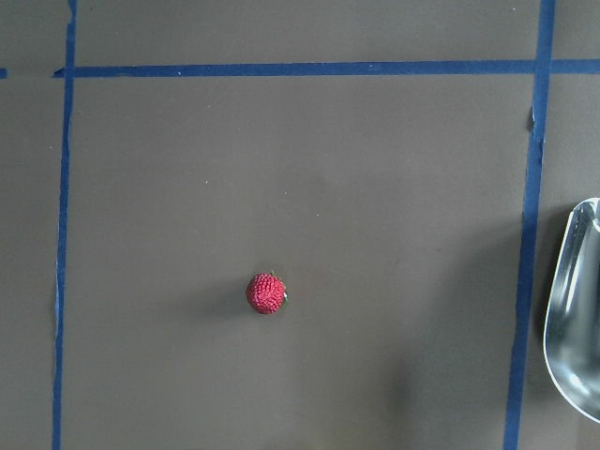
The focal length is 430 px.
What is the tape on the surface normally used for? Sticking things or marking lines
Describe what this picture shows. A small red berry-like object sits on a plain grey-brown surface marked with strips of blue tape, with part of a shiny metal object at the right edge.
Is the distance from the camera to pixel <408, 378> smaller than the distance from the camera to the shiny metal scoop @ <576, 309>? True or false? false
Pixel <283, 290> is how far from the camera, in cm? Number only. 34.9
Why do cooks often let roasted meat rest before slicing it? Resting helps the meat keep more of its juices when it is cut.
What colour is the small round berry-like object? It is pinkish red.
